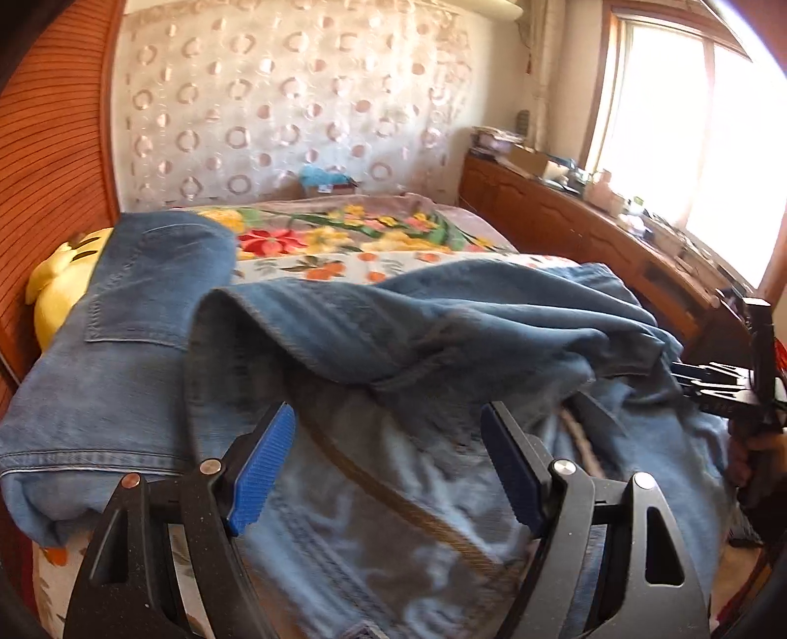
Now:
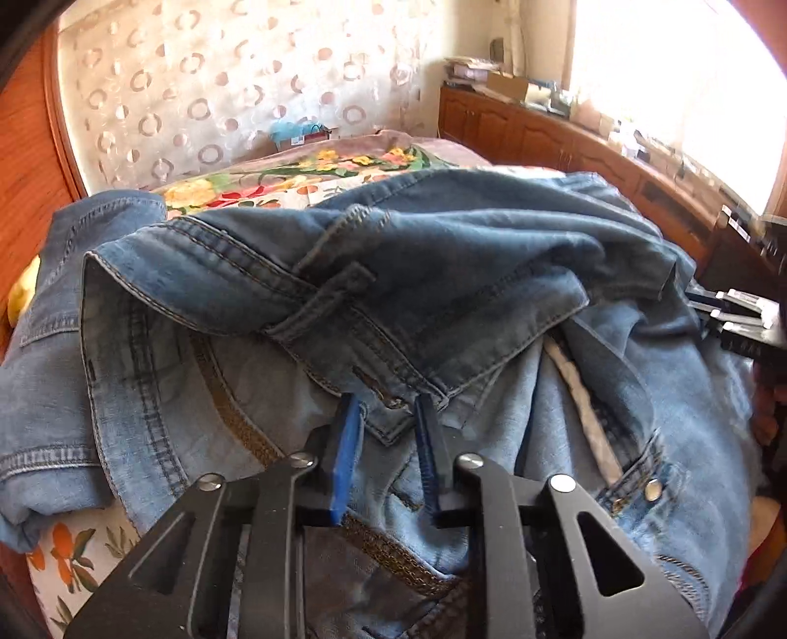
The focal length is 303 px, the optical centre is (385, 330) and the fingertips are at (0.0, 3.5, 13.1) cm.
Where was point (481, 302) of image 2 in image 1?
[524, 378]
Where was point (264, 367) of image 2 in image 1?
[357, 411]
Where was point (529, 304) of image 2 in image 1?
[555, 381]
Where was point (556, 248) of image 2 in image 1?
[576, 340]
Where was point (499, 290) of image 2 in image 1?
[536, 369]
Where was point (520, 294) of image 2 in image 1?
[549, 373]
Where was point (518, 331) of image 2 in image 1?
[546, 400]
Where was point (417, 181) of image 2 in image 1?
[469, 270]
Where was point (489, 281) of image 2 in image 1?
[531, 363]
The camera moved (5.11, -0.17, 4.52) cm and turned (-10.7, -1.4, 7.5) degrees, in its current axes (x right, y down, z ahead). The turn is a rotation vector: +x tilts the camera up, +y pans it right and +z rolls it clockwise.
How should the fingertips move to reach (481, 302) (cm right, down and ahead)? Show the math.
Same point in image 1: (524, 378)
Lens distortion: too large to triangulate
Depth ≈ 14.1 cm
Right of the camera ≈ 4.6 cm
Down from the camera ≈ -1.4 cm
Offset = (right, down, depth) - fingertips = (4.6, -1.4, 14.1) - (0.0, 3.5, 13.1) = (4.6, -4.9, 1.0) cm
Between the fingers? no
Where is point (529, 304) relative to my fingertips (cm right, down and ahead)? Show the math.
Same point in image 1: (555, 381)
Lens distortion: too large to triangulate
Depth ≈ 14.0 cm
Right of the camera ≈ 7.3 cm
Down from the camera ≈ -1.3 cm
Offset = (right, down, depth) - fingertips = (7.3, -1.3, 14.0) - (0.0, 3.5, 13.1) = (7.3, -4.8, 0.9) cm
Between the fingers? no
